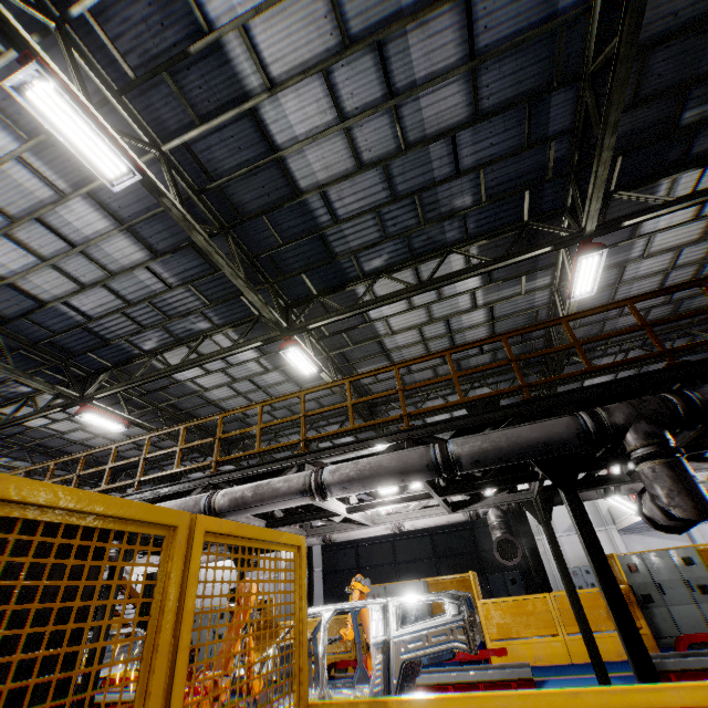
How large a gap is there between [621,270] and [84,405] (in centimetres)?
1736

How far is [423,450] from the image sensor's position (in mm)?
5207

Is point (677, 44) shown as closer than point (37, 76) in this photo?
No

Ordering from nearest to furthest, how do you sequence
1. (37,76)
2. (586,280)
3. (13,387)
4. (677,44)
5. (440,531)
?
1. (37,76)
2. (677,44)
3. (586,280)
4. (13,387)
5. (440,531)

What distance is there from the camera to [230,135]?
6.59m

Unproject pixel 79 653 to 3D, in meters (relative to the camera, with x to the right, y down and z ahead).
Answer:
(-0.75, 0.82, 0.97)

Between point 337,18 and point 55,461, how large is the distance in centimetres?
1124

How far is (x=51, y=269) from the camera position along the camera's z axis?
8.62 m

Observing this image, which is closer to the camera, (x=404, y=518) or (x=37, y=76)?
(x=37, y=76)

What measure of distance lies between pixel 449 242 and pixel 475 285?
2002mm

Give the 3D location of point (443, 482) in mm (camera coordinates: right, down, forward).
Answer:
(2156, 3120, 8570)

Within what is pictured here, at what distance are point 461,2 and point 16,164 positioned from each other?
8.27 m

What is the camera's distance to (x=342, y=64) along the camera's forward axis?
5879 millimetres

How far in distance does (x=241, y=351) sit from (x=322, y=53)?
7028 millimetres

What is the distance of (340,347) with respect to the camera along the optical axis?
12.5 metres

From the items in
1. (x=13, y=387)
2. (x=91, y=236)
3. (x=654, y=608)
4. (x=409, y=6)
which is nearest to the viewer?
(x=409, y=6)

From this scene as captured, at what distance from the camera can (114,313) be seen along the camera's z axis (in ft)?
32.6

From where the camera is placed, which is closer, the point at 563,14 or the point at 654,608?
the point at 563,14

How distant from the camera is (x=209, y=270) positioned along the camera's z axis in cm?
911

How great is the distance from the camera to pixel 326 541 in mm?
9656

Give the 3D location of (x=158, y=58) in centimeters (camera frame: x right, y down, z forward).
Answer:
(-308, -467, 558)

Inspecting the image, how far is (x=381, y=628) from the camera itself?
18.6ft

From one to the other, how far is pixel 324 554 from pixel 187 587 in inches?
797
